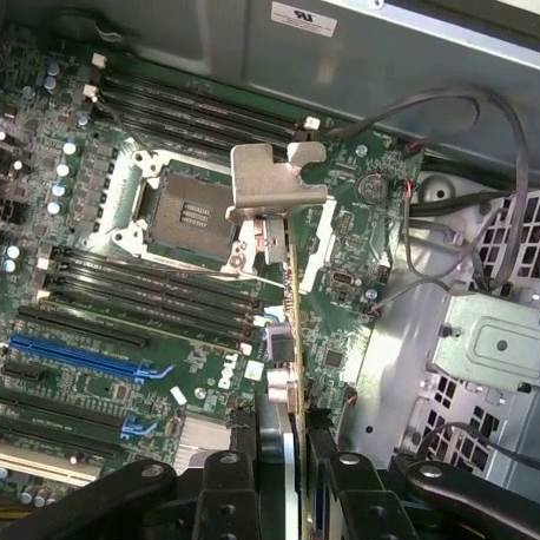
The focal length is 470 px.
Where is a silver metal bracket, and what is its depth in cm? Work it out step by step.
Location: (494, 342)
Edge pixels: (499, 388), (523, 306)
Size in the image = √((523 − 499)² + (388 − 306)²) = 85 px
Real size ≈ 4.7 cm
Depth = focal length × real size ÷ size in the image = 470 × 4.7 ÷ 85 = 26.0 cm
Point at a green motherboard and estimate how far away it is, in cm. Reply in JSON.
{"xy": [54, 283], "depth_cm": 31.1}
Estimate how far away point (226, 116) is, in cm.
31.3
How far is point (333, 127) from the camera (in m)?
0.313
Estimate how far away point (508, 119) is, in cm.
23.3
